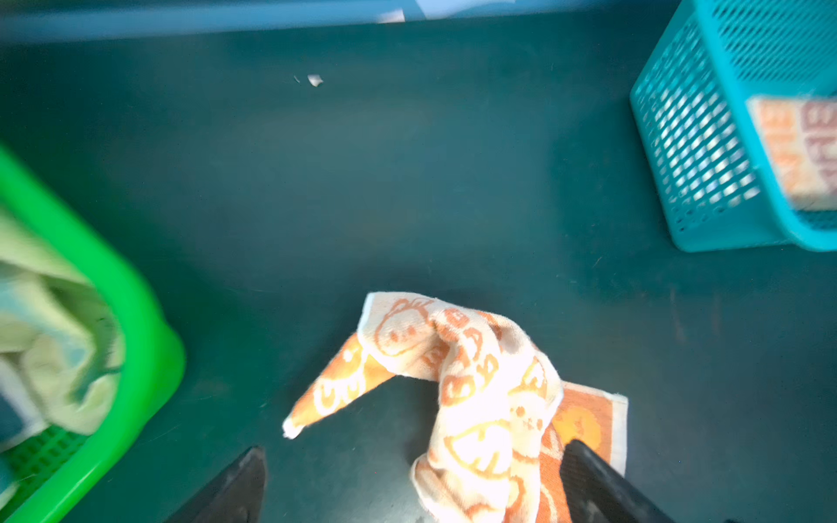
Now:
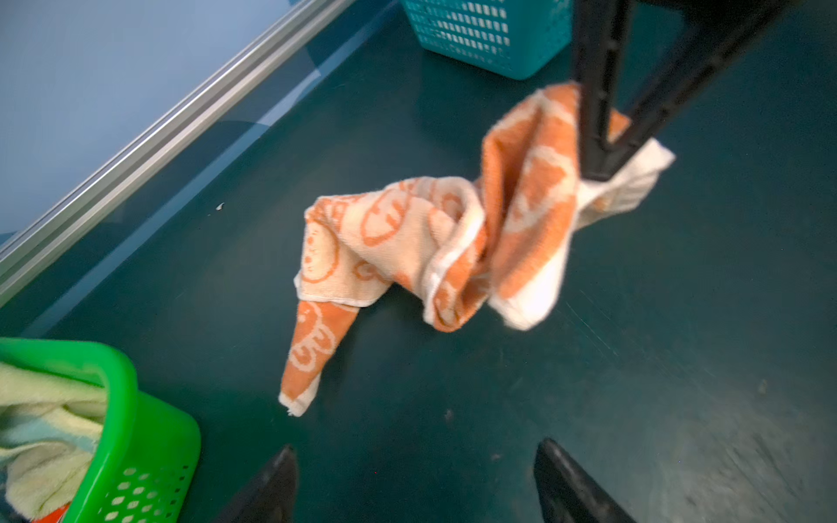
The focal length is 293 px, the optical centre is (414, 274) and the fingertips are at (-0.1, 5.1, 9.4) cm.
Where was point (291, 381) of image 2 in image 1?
[304, 415]
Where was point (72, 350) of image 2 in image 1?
[86, 252]
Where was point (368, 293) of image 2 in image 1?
[417, 372]
